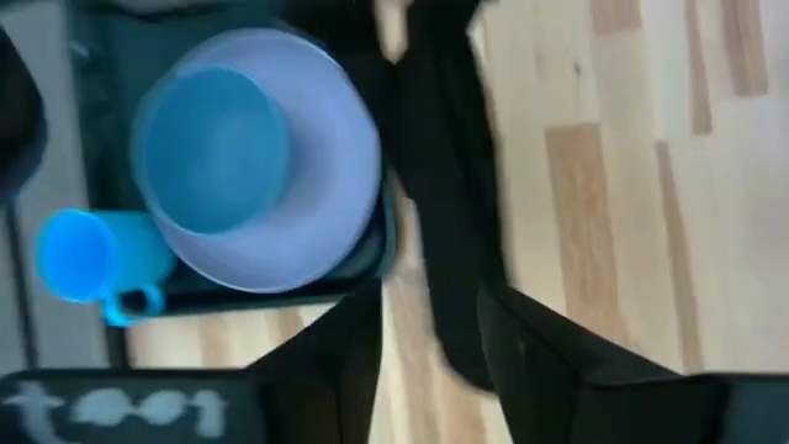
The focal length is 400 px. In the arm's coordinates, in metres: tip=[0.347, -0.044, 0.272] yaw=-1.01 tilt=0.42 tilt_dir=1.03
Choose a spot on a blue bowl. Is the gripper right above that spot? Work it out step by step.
Blue bowl: at (216, 148)
Where the gripper would land: (467, 252)
Offset right in the picture ≈ -0.246 m
Offset up in the picture ≈ 0.103 m
Picture right, in the arm's axes = (cos(yaw), sin(yaw)) = (cos(-1.01), sin(-1.01)) = (0.532, -0.847)
Picture up, in the arm's axes = (-sin(yaw), cos(yaw)) = (0.847, 0.532)
Move = offset right × picture right + offset up × picture up = -0.246 × (0.532, -0.847) + 0.103 × (0.847, 0.532) = (-0.044, 0.263) m
Goal = tip + move = (0.347, -0.044) + (-0.044, 0.263) = (0.303, 0.219) m
Distance to move = √((-0.044)² + 0.263²) = 0.267 m
Lined up (within 0.02 m)? 0.267 ≥ 0.02, so no
